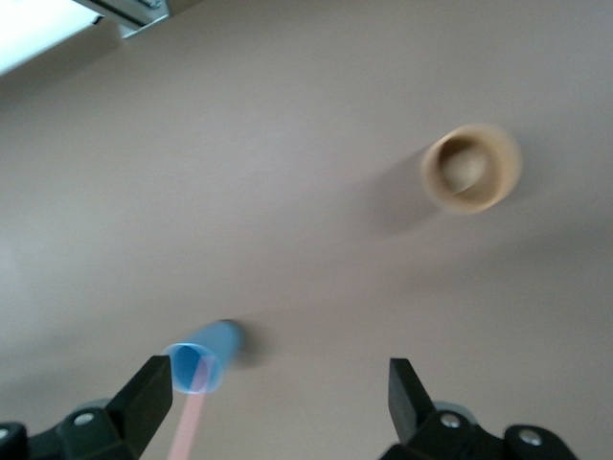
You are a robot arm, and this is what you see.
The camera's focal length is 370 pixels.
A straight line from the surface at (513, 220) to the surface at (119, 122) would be 595 millimetres long.
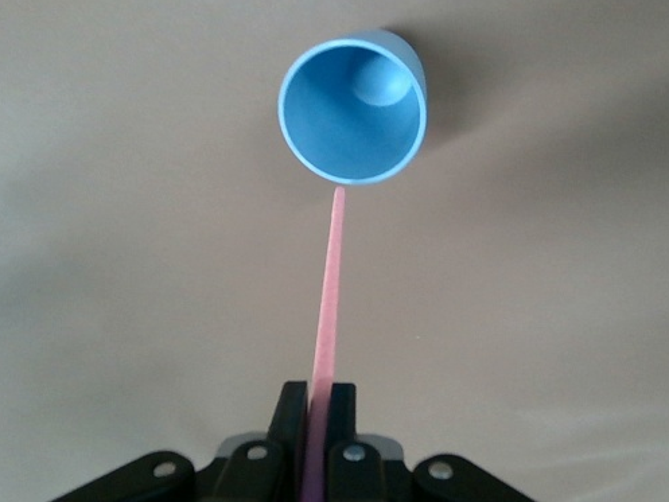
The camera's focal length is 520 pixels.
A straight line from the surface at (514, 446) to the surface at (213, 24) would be 470 millimetres long.
